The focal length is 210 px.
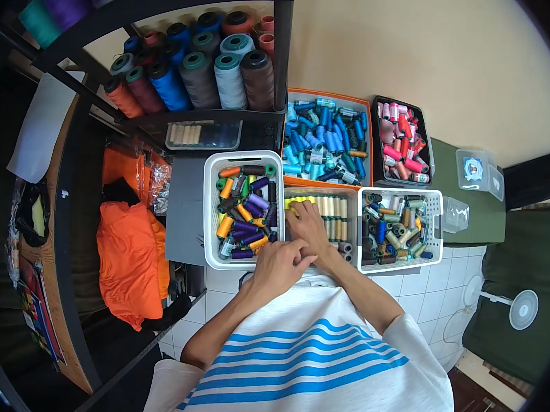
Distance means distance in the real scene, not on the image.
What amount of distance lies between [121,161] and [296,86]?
624mm

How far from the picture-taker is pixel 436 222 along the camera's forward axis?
1.626 ft

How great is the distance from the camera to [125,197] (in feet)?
2.228

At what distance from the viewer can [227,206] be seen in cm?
49.2

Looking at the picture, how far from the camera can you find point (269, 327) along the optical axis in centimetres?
31.7

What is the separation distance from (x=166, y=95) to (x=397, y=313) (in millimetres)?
584

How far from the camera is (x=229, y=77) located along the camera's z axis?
9.08 inches

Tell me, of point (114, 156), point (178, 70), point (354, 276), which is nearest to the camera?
point (178, 70)

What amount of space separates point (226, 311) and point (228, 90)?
14.55 inches

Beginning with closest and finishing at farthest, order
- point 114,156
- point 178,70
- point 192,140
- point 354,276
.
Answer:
1. point 178,70
2. point 354,276
3. point 192,140
4. point 114,156

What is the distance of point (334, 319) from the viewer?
0.330 meters

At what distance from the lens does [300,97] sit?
544mm

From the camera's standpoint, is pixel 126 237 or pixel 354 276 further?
pixel 126 237

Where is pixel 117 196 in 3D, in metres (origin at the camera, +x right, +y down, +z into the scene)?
(-0.622, -0.039, 0.670)

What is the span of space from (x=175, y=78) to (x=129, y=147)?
1.792 feet

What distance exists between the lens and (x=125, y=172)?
0.598 metres

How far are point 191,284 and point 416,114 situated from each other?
147.5cm

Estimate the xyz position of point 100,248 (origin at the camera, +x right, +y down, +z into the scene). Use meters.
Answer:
(-0.677, 0.165, 0.604)

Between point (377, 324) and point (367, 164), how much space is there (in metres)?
0.399

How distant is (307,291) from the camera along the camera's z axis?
1.253ft

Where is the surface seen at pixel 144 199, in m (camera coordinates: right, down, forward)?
(-0.475, -0.027, 0.670)

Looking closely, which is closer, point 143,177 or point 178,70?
point 178,70
